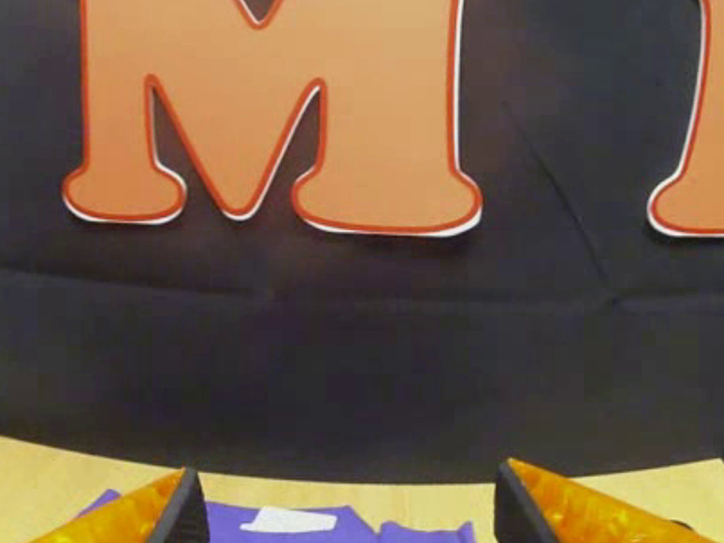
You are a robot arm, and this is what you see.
Q1. What's the camera's distance to the tag at (290, 520)? Roughly is fine.
A1. 58 centimetres

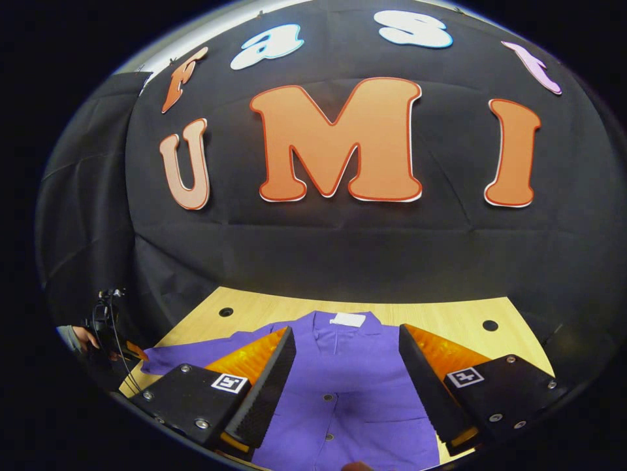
Q2. What's the camera's distance to the shirt at (351, 386)? Roughly is fine.
A2. 32 centimetres

